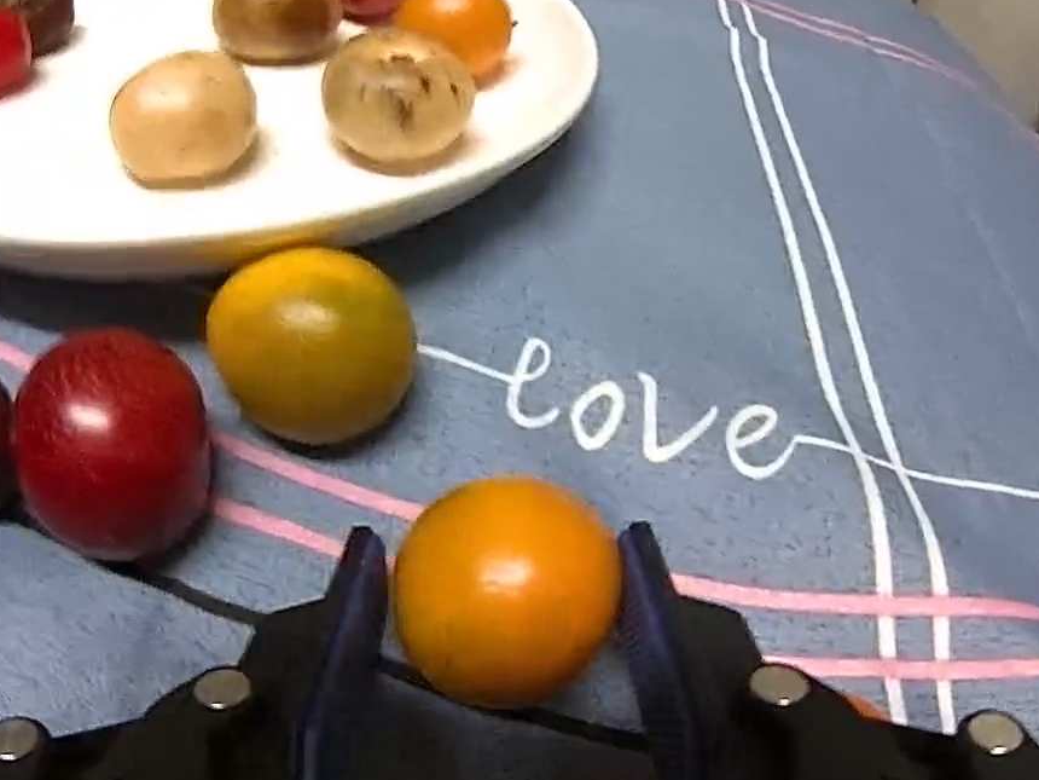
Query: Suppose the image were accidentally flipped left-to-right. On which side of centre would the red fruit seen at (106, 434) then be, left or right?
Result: Right
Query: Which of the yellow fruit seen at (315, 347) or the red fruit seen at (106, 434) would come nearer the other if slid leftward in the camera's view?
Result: The yellow fruit
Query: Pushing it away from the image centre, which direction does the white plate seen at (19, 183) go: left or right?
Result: Left
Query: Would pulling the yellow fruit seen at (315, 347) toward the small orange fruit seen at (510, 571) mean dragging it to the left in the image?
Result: No
